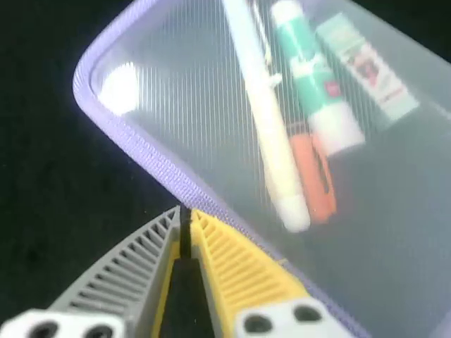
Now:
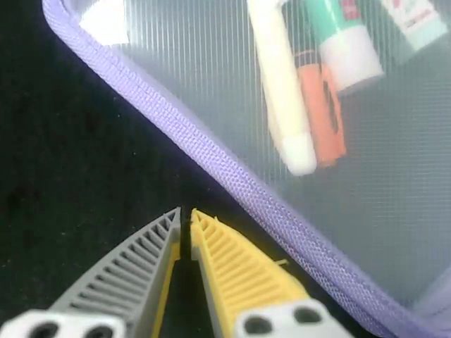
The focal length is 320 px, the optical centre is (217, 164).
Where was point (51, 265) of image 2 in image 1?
hidden
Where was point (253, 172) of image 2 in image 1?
[253, 227]
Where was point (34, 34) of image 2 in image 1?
[62, 107]
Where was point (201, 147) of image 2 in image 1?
[205, 205]
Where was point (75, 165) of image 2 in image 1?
[90, 222]
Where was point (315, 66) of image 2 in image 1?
[304, 135]
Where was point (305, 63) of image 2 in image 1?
[295, 133]
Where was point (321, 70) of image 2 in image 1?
[310, 138]
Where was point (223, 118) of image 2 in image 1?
[225, 179]
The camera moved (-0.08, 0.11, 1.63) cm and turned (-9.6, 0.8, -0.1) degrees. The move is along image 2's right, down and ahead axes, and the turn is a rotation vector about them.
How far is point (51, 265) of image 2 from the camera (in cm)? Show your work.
Match in image 1: hidden, so can't triangulate
Estimated depth ≈ 14.3 cm
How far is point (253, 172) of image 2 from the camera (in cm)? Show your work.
Match in image 1: (253, 227)
Lens distortion: small
Without the rotation = (253, 227) rotated by (9.6, -0.8, 0.1) degrees = (248, 173)
Shift in x = 248 - 253 = -5 px, too small to triangulate
Estimated depth ≈ 14.5 cm
